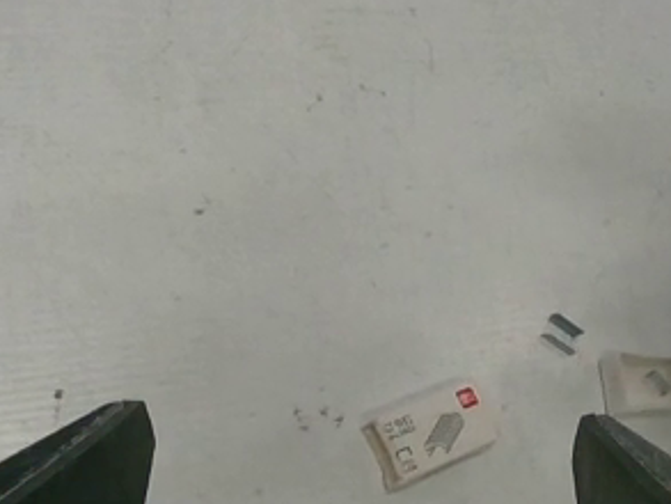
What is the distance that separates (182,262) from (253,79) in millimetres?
97

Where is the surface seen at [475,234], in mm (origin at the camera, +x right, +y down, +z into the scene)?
(68, -8, 436)

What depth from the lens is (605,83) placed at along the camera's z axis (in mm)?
498

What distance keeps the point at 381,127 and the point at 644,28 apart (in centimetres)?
19.1

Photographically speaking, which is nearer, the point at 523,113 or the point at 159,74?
the point at 159,74

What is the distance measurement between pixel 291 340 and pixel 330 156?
0.299 feet

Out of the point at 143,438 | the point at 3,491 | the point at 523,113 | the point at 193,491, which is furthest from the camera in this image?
the point at 523,113

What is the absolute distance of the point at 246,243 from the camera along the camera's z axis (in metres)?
0.40

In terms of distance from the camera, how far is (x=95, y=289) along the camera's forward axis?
36.7 centimetres

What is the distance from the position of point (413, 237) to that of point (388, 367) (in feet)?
0.21

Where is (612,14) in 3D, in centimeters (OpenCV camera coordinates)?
(15.9, -13.5, 51.8)

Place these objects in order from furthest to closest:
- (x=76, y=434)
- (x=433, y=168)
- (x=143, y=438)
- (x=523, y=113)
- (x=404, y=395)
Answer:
(x=523, y=113) → (x=433, y=168) → (x=404, y=395) → (x=143, y=438) → (x=76, y=434)

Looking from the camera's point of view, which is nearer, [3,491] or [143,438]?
[3,491]

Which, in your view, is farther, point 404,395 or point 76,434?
point 404,395

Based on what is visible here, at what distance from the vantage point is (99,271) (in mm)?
371

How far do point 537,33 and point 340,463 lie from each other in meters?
0.26

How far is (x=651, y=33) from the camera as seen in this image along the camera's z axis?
0.52 metres

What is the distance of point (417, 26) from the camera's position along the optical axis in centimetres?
46.7

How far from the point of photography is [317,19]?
0.45 meters

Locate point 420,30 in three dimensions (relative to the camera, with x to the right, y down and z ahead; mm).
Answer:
(44, -112, 467)

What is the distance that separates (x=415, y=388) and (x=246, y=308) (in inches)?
3.28

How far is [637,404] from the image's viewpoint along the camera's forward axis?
1.422 feet

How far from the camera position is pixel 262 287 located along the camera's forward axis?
1.283 ft
